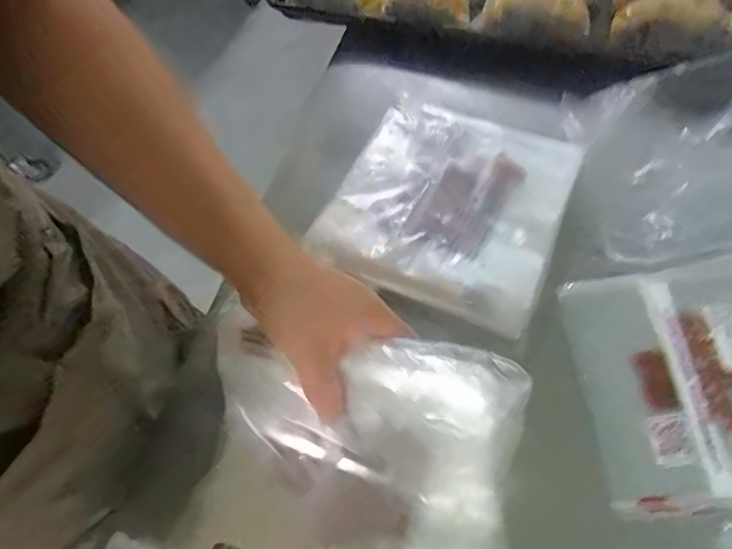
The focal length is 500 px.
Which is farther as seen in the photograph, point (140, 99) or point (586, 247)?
point (586, 247)

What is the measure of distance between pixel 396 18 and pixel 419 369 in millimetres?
436

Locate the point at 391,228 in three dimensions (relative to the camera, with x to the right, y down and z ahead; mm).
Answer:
(22, -38, 412)

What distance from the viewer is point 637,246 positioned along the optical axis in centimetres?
40.0

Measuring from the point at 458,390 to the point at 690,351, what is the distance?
215 mm

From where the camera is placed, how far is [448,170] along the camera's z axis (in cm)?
43.6

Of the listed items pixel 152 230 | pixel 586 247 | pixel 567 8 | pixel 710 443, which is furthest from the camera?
pixel 152 230

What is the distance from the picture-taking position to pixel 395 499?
0.310 meters

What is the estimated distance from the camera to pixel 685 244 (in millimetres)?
392

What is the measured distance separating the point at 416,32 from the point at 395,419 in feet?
1.426

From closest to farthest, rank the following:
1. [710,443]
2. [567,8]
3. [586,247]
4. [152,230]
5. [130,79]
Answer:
[130,79] → [710,443] → [586,247] → [567,8] → [152,230]

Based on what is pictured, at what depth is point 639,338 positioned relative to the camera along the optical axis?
36.7 cm

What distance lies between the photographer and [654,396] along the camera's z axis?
34.6 centimetres

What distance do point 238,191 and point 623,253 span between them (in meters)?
0.309

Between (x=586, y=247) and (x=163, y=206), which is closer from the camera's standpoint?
(x=163, y=206)

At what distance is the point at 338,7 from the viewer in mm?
569

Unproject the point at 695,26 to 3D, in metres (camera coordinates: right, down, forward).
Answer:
(0.314, -0.236, 0.452)

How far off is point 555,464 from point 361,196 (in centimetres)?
31.8

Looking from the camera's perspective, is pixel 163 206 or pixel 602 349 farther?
pixel 602 349

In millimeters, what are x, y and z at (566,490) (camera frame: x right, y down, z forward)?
(194, 209, 463)

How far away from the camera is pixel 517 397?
0.257m

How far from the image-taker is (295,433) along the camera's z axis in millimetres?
336

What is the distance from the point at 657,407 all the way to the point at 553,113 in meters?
0.280
